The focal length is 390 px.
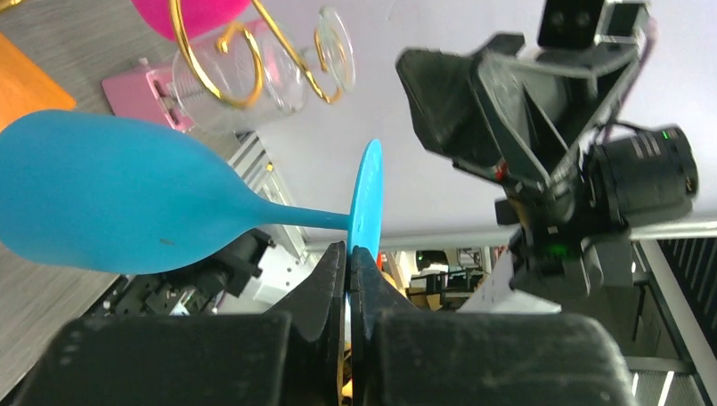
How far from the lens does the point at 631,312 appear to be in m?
3.829

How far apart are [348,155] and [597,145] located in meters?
0.476

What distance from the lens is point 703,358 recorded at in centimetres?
301.1

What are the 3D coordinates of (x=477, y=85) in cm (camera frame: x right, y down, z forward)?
(5.5, -5.4, 17.8)

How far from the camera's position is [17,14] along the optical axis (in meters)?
0.381

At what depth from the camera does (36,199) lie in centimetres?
14.2

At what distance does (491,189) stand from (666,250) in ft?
11.905

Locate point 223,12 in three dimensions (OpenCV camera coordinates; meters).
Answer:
(-0.113, -0.158, 0.316)

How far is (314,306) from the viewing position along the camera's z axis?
82 millimetres

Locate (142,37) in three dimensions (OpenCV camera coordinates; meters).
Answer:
(-0.297, -0.226, 0.517)

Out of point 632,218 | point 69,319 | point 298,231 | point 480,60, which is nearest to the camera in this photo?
point 480,60

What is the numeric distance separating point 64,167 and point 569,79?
0.249 meters

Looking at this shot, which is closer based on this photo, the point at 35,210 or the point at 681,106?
the point at 35,210

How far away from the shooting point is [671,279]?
10.755 feet

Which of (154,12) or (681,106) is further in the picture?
(681,106)

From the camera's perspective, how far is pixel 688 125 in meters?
0.557

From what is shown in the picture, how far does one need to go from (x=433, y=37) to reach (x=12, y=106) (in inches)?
19.80

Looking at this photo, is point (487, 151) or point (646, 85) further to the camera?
point (646, 85)

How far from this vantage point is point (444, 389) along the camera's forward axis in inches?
1.19

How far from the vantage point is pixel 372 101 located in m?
0.643

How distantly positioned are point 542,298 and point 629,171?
136mm

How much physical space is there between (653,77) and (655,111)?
0.173 ft

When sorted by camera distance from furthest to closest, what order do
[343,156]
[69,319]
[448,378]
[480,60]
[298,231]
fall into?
[298,231]
[343,156]
[69,319]
[480,60]
[448,378]
